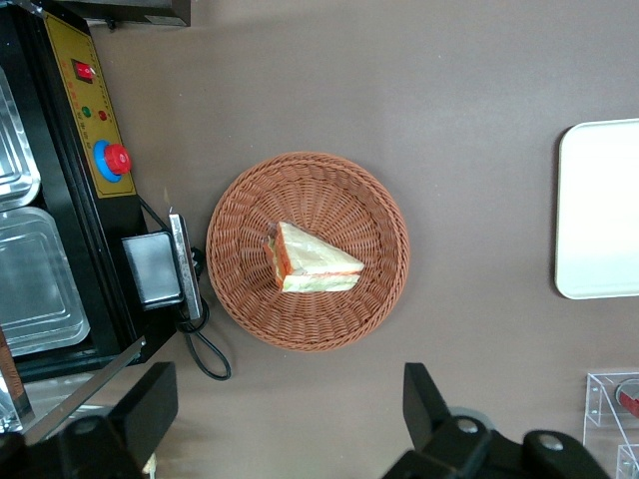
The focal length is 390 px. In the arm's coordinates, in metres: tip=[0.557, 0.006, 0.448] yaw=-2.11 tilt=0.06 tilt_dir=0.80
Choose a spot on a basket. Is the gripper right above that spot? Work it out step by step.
Basket: at (245, 201)
Where the gripper would land: (327, 236)
Offset right in the image ≈ -0.121 m
Offset up in the image ≈ 0.054 m
Image right, in the arm's axes = (cos(yaw), sin(yaw)) = (cos(-2.11), sin(-2.11)) = (-0.513, -0.858)
Image up, in the arm's axes = (-sin(yaw), cos(yaw)) = (0.858, -0.513)
Move = offset right × image right + offset up × image up = -0.121 × (-0.513, -0.858) + 0.054 × (0.858, -0.513) = (0.108, 0.076) m
Target = tip + move = (0.557, 0.006) + (0.108, 0.076) = (0.665, 0.082) m
Length of the move = √(0.108² + 0.076²) = 0.132 m
Lined up (within 0.02 m)? 0.132 ≥ 0.02, so no
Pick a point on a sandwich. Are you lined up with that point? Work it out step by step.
Sandwich: at (312, 261)
Where the gripper would land: (327, 236)
Offset right in the image ≈ -0.018 m
Offset up in the image ≈ -0.022 m
Image right, in the arm's axes = (cos(yaw), sin(yaw)) = (cos(-2.11), sin(-2.11)) = (-0.513, -0.858)
Image up, in the arm's axes = (-sin(yaw), cos(yaw)) = (0.858, -0.513)
Move = offset right × image right + offset up × image up = -0.018 × (-0.513, -0.858) + (-0.022) × (0.858, -0.513) = (-0.010, 0.027) m
Target = tip + move = (0.557, 0.006) + (-0.010, 0.027) = (0.547, 0.033) m
Length of the move = √((-0.010)² + 0.027²) = 0.029 m
Lined up (within 0.02 m)? 0.029 ≥ 0.02, so no
